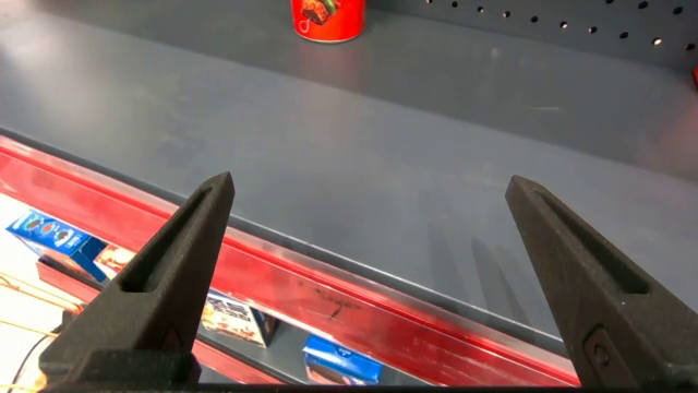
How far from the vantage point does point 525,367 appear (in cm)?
15.6

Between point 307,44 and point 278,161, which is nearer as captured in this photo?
point 278,161

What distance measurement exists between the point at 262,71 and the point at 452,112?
14.2 centimetres

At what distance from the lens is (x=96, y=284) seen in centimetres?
55.0

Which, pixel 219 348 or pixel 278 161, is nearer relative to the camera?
pixel 278 161

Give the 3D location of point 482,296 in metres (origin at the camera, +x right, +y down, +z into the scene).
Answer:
(0.065, 0.048, 0.169)

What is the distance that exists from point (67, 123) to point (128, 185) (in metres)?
0.072

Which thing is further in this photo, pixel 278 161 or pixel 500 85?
pixel 500 85

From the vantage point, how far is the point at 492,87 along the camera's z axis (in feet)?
0.864

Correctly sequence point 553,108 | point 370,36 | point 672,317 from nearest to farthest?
point 672,317
point 553,108
point 370,36

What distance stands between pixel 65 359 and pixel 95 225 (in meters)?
0.201

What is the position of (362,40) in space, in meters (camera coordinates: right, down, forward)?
(0.014, -0.126, 0.297)

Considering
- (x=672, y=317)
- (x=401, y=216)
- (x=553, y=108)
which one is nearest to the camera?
(x=672, y=317)

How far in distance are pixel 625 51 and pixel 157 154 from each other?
0.370m

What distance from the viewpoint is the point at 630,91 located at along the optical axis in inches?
10.46

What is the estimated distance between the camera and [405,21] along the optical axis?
1.032 ft

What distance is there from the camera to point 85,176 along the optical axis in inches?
8.18

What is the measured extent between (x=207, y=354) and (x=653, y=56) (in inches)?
24.79

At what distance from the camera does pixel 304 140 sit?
0.229m

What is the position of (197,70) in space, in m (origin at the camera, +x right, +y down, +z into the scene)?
(-0.109, -0.091, 0.266)

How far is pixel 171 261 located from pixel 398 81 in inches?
8.77

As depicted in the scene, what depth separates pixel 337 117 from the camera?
0.796 ft

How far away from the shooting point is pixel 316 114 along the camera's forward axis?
9.59 inches
